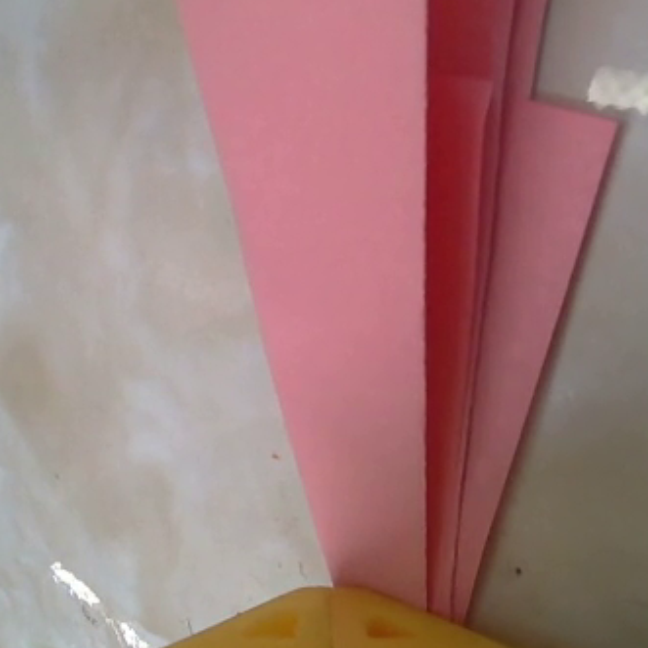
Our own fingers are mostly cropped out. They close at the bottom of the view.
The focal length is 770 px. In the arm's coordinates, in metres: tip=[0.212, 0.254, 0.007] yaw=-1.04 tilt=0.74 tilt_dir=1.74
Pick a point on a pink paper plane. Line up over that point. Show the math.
Pink paper plane: pixel (353, 212)
Spot straight below the gripper: (343, 624)
Error right in the picture ≈ 0.004 m
Error up in the picture ≈ 0.050 m
Picture right, in the arm's axes = (cos(yaw), sin(yaw)) = (cos(-1.04), sin(-1.04)) = (0.506, -0.862)
Picture up, in the arm's axes = (-sin(yaw), cos(yaw)) = (0.862, 0.506)
Move = error right * picture right + error up * picture up = 0.004 * (0.506, -0.862) + 0.050 * (0.862, 0.506) = (0.045, 0.022) m
New position = tip + move = (0.212, 0.254) + (0.045, 0.022) = (0.257, 0.276) m
Length of the move = sqrt(0.045^2 + 0.022^2) = 0.050 m
Lined up already (within 0.02 m)? 0.050 >= 0.02, so no
